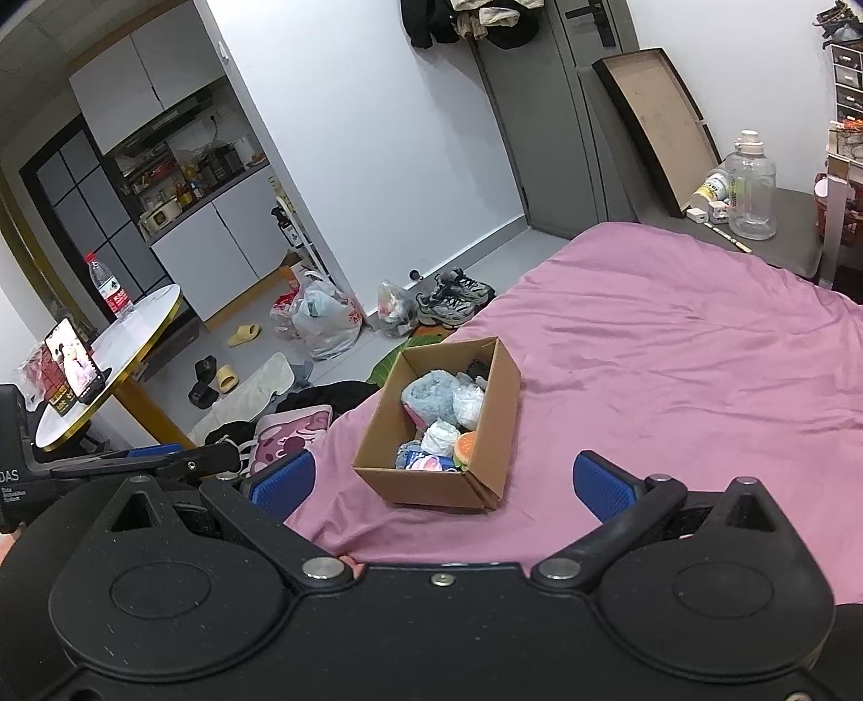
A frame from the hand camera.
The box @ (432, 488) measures 18.5cm across.
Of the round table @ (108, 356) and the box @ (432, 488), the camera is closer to the box.
